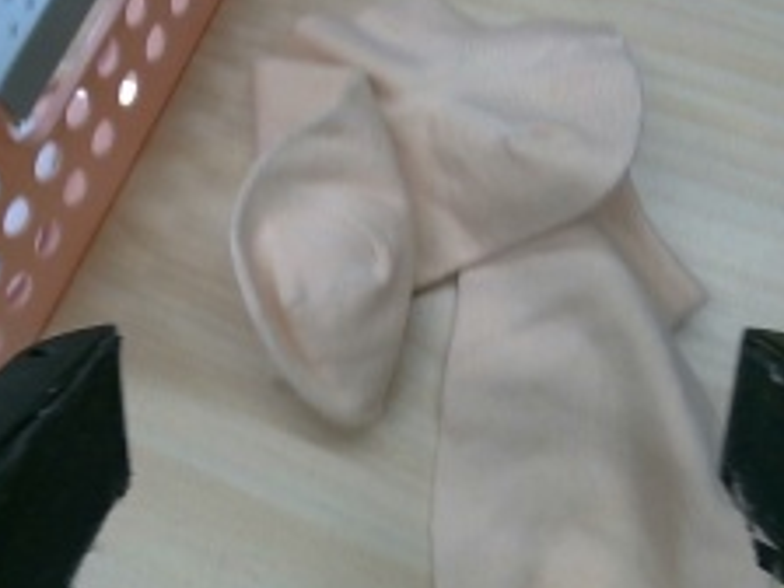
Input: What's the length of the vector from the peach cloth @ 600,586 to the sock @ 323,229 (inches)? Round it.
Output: Roughly 4 inches in a straight line.
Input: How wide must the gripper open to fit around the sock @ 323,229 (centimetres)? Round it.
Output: Probably around 5 centimetres.
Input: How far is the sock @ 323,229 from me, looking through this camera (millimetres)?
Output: The depth is 206 millimetres.
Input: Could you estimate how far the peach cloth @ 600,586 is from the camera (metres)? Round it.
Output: Around 0.18 metres.
